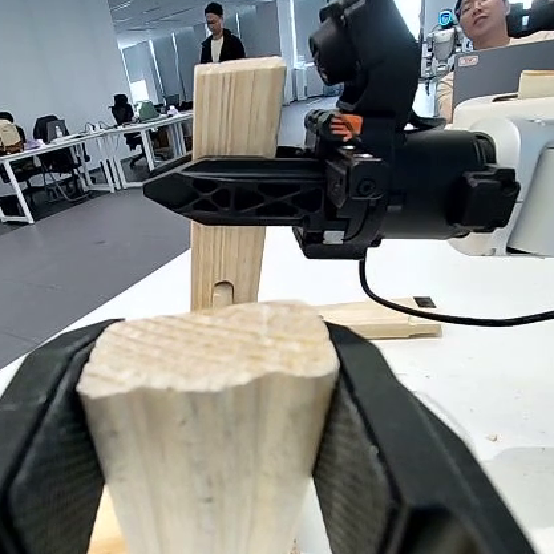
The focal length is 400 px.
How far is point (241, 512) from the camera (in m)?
0.083
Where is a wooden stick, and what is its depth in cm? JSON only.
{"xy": [207, 403], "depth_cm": 6.9}
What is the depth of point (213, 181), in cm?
17.1
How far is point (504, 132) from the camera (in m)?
0.174
